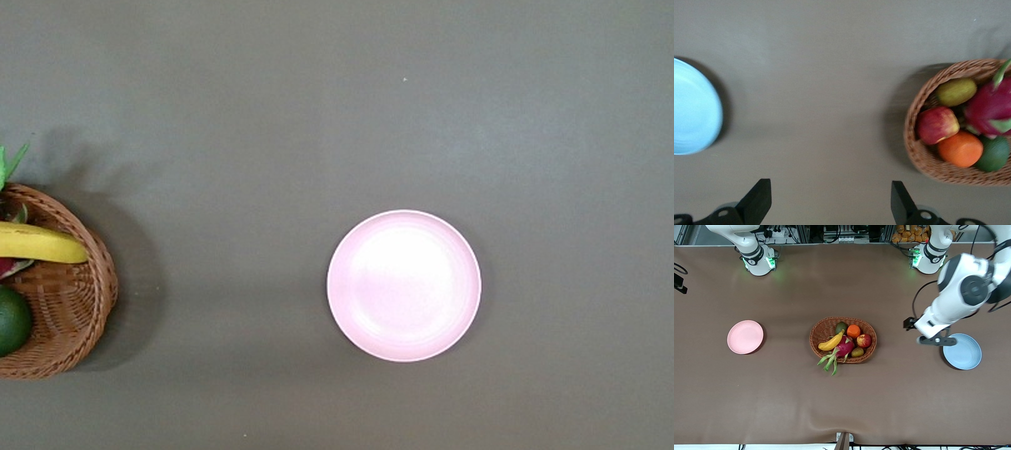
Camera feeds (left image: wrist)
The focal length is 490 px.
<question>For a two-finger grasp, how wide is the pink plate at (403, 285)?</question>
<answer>7.7in wide.</answer>
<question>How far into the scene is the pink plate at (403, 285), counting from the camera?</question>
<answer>Approximately 24.9in.</answer>
